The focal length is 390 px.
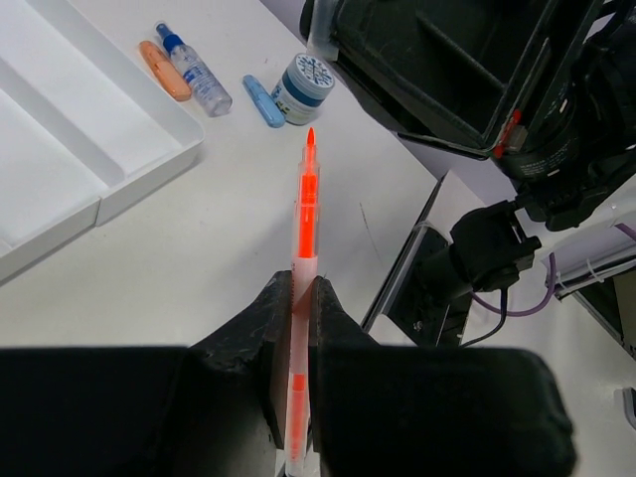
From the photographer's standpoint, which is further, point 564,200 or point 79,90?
point 79,90

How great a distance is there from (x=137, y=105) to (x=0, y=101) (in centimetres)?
11.4

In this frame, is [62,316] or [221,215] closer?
[62,316]

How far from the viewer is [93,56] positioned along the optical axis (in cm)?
39.3

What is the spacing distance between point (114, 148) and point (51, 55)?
0.382 ft

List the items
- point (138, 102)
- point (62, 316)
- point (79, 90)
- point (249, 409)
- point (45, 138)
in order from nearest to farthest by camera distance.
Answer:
point (249, 409) < point (62, 316) < point (45, 138) < point (79, 90) < point (138, 102)

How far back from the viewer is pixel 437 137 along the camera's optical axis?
0.542 feet

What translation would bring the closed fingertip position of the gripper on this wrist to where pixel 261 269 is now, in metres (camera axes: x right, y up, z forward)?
(-0.051, -0.011, 0.246)

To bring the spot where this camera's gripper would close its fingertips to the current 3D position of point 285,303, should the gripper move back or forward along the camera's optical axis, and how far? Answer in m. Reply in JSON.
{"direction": "back", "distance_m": 0.037}

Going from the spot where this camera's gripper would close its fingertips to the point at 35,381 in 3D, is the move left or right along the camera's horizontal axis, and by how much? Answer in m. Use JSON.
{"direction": "left", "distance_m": 0.018}

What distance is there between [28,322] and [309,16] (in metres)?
0.277

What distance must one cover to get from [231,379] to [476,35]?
0.158 meters

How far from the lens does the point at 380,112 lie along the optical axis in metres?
0.166

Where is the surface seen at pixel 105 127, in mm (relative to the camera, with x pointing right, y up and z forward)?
(-204, 110, 372)

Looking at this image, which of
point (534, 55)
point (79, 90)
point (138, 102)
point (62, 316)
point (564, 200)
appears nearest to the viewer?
point (534, 55)

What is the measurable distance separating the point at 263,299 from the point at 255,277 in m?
0.276

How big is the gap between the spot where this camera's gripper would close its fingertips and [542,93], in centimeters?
12.4

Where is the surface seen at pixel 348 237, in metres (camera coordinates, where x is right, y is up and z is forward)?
(0.038, 0.006, 0.492)

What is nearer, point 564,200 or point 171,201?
point 564,200

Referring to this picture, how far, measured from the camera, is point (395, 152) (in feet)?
2.175

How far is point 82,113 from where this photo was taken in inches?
14.38

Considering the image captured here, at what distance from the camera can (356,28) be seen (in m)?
0.115

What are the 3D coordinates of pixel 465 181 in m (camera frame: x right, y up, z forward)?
(0.274, 0.113, 0.723)

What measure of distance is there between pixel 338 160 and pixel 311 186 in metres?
0.435

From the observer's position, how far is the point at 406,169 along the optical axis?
656 millimetres

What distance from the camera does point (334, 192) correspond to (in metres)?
0.520

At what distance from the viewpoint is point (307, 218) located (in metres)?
0.138
